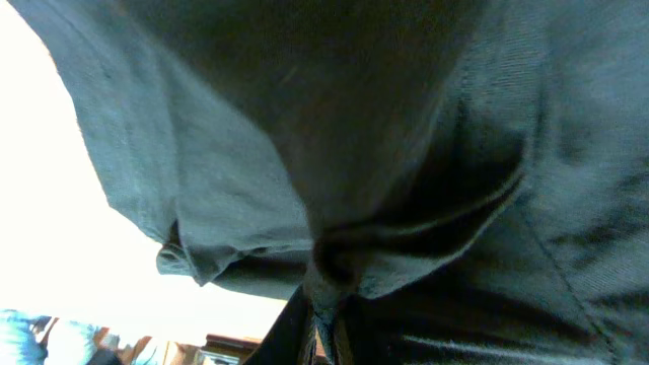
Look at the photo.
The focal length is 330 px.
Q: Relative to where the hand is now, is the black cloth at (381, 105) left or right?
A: right
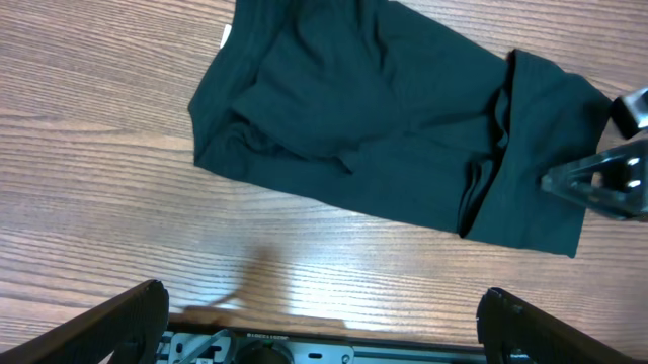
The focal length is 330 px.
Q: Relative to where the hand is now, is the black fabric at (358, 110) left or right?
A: right
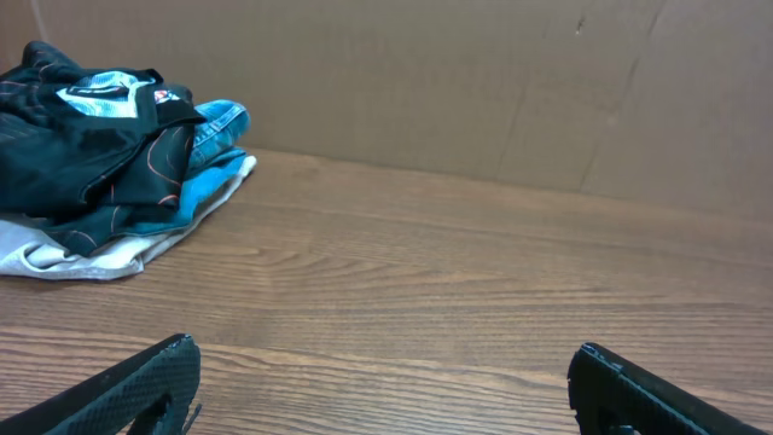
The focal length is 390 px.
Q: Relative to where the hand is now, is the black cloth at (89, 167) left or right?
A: left
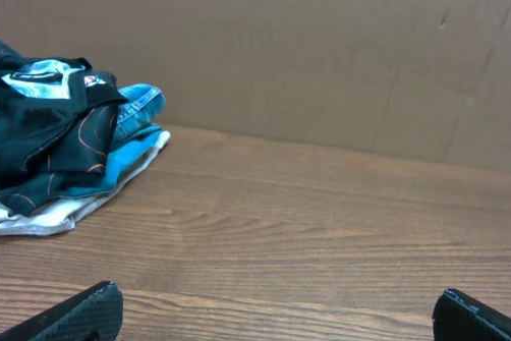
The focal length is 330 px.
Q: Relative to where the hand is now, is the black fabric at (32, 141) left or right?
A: left
